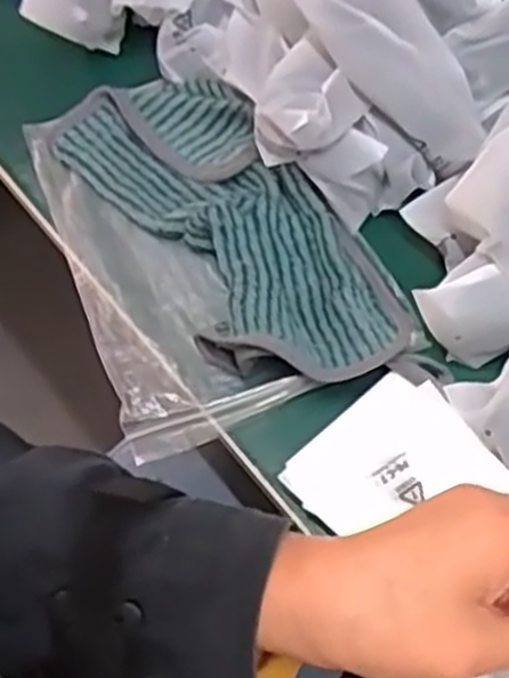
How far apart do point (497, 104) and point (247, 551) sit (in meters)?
0.266

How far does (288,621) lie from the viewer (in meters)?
0.289

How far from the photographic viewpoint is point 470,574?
0.926 feet

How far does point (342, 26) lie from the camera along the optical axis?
16.83 inches

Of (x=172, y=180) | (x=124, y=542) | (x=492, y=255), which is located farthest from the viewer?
(x=172, y=180)

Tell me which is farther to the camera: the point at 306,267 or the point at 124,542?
the point at 306,267

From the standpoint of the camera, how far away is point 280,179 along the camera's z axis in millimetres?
462

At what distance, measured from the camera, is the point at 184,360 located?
43.4 centimetres

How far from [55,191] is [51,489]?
214 mm

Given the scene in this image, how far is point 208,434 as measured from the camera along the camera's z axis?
1.348ft

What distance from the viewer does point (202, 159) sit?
0.484m

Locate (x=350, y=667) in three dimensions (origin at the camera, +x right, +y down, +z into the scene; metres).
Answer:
(0.032, 0.111, 0.285)

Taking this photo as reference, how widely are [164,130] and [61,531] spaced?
0.827ft

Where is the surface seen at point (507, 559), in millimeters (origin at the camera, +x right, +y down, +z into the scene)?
(86, 75, 287)

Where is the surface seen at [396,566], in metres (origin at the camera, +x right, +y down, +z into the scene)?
(0.047, 0.076, 0.285)

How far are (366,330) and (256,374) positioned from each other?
0.057 metres

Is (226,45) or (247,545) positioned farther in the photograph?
(226,45)

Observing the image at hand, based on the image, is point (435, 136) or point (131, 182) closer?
point (435, 136)

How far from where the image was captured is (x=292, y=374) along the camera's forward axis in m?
0.414

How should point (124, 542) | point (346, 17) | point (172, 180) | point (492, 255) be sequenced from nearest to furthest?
point (124, 542) → point (492, 255) → point (346, 17) → point (172, 180)

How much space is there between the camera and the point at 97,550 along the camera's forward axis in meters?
0.313

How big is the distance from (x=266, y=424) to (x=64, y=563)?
0.421ft

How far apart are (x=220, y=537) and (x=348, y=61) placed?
24.8cm
